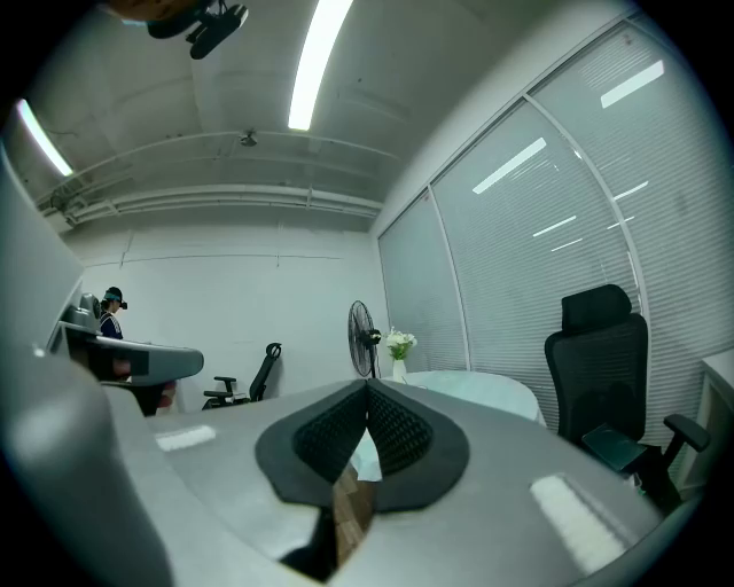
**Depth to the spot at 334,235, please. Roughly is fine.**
2.5 m

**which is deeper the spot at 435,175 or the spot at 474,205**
The spot at 435,175

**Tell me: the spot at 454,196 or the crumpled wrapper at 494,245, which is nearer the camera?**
I can't see the crumpled wrapper here.

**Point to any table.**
482,390

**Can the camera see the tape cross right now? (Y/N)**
N

